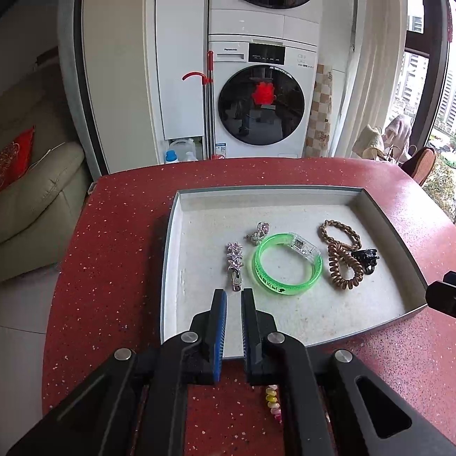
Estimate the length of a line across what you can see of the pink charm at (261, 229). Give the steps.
True span ≈ 3.1 cm
Endpoints: (250, 241), (268, 223)
Apparent span = √((268 - 250)² + (241 - 223)²) = 25 px
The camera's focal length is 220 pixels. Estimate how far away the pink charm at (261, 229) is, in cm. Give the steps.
Distance from the camera = focal length × true span / apparent span = 220 × 3.1 / 25 = 27.3 cm
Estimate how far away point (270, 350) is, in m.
0.075
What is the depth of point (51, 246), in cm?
65.2
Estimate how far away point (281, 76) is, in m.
0.895
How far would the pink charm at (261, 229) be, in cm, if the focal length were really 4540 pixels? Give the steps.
Distance from the camera = focal length × true span / apparent span = 4540 × 3.1 / 25 = 563.0 cm
